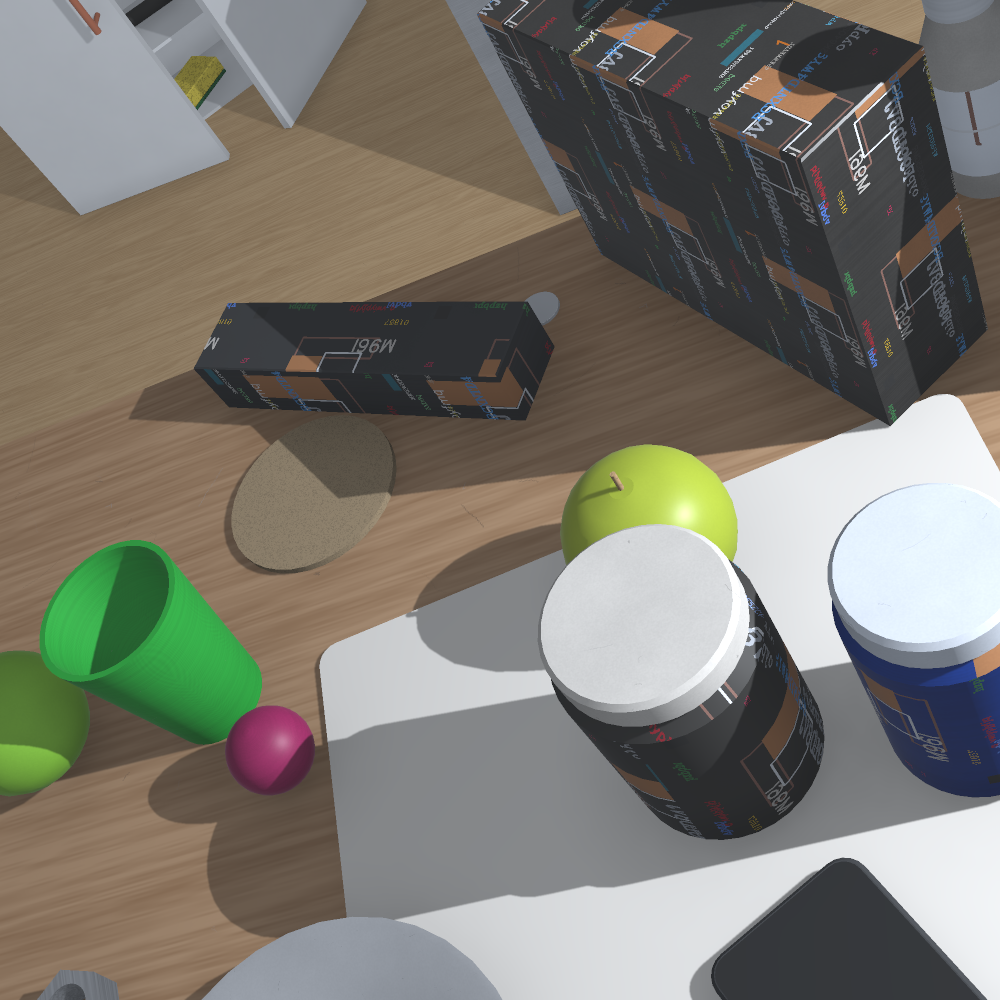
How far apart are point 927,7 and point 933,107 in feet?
0.329

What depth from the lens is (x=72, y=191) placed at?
2.305m

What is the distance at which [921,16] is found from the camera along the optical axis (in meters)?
1.785

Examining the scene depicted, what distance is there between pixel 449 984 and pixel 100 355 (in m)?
1.722

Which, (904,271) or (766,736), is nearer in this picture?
(766,736)

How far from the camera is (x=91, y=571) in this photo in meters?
0.646

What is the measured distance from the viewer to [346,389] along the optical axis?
740 mm

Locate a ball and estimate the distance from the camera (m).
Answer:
[270,750], 0.611 m

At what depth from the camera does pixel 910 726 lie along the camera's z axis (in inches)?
18.50

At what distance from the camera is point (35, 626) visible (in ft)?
2.529

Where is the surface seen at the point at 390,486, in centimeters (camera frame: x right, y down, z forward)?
(-5.6, -0.7, 71.5)

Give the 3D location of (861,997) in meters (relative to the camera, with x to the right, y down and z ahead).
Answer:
(0.123, 0.169, 0.479)

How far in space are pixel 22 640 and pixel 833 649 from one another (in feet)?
1.459

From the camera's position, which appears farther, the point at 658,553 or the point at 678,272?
the point at 678,272

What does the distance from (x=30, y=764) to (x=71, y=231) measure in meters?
1.835

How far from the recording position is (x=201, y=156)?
2249 mm

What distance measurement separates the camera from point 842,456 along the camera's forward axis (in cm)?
61.4

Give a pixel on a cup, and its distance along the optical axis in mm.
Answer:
[172, 664], 616 mm
